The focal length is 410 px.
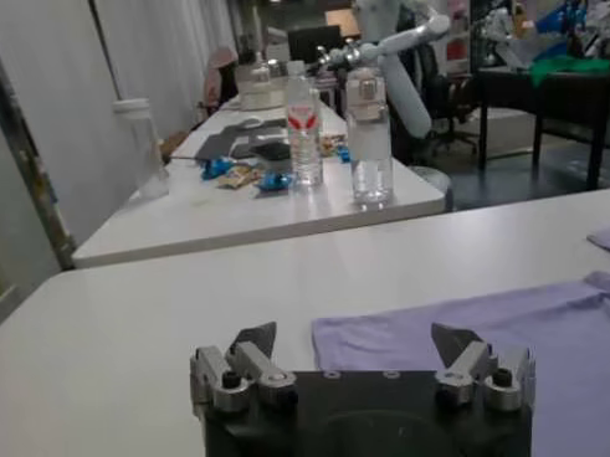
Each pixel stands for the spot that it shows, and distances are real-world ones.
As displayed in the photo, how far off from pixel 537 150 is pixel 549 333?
322.0cm

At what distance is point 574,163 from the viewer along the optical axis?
2.877 meters

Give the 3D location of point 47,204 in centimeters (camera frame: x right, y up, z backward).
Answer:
(-41.9, 3.9, -69.2)

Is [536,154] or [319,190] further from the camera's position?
[536,154]

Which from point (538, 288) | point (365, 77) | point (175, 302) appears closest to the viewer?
point (538, 288)

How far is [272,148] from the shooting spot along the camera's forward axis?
987mm

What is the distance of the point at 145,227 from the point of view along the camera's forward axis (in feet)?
2.325

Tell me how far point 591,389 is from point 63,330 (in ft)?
1.598

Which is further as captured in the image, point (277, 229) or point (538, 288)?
point (277, 229)

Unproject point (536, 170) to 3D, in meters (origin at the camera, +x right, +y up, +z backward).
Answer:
(1.680, 0.419, -2.844)

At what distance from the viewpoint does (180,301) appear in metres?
0.466

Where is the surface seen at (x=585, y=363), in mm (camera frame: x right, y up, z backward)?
(209, -100, -286)

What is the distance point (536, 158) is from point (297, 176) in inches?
114.61

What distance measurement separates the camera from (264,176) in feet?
2.667

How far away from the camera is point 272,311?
0.421 meters

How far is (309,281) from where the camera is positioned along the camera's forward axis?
1.525ft

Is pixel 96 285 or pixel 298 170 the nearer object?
pixel 96 285

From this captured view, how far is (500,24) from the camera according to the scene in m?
4.719

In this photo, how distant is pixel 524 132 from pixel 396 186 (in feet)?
11.970

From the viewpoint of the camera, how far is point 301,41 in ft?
13.369

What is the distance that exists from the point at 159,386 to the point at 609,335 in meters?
0.369

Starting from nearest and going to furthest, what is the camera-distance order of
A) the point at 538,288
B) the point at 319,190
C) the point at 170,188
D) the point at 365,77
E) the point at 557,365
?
the point at 557,365, the point at 538,288, the point at 365,77, the point at 319,190, the point at 170,188

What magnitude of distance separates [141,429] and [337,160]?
0.725 meters
